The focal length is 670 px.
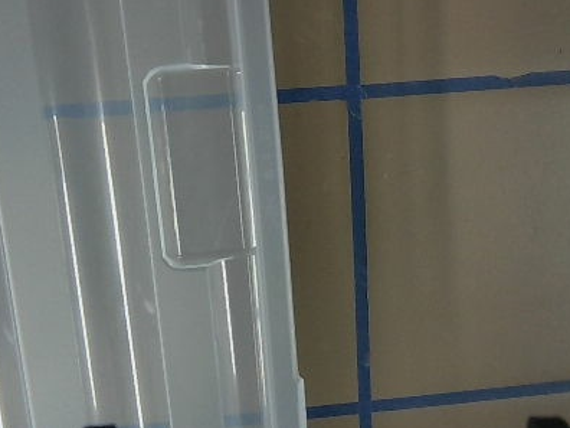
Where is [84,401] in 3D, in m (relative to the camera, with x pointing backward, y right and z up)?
(-0.475, -0.142, -0.133)

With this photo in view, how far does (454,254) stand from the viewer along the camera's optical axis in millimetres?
502

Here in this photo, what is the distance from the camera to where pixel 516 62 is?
47.5 cm

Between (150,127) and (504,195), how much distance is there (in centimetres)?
26.0

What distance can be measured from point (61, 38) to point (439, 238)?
30.1cm

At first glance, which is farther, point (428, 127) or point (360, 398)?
point (360, 398)

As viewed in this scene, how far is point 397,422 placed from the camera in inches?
20.77

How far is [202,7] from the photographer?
428 millimetres

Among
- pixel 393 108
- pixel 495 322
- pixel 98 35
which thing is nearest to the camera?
pixel 98 35

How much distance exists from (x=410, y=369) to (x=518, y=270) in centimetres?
11.1

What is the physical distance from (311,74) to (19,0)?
199mm

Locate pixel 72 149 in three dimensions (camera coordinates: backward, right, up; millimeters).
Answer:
(-449, -144, 44)

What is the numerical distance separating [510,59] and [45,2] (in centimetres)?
32.0

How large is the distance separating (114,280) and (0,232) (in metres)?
0.083

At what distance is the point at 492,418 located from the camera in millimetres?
535

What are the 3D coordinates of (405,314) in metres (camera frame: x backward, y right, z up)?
(-0.508, 0.090, -0.076)

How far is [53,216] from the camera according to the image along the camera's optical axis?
1.499 ft

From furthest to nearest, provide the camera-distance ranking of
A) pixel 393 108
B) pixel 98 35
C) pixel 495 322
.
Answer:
pixel 495 322 → pixel 393 108 → pixel 98 35

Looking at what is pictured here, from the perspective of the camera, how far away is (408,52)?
466 millimetres

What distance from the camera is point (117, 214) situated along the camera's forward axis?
0.456m

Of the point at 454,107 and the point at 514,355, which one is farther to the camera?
the point at 514,355

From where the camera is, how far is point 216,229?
45.7cm
